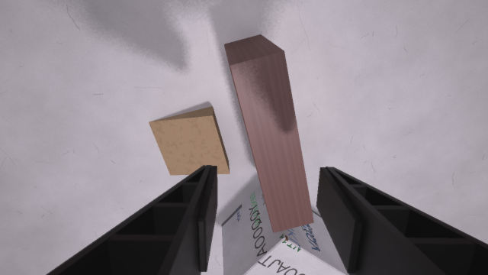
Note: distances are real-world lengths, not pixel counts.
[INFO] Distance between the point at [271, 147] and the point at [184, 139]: 8 centimeters
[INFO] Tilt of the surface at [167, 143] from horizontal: 22 deg
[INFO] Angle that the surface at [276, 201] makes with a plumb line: 90 deg
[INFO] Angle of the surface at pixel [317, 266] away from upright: 90 deg
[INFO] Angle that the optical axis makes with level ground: 64 deg
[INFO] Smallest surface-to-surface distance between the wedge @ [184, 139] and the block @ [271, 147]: 2 centimeters
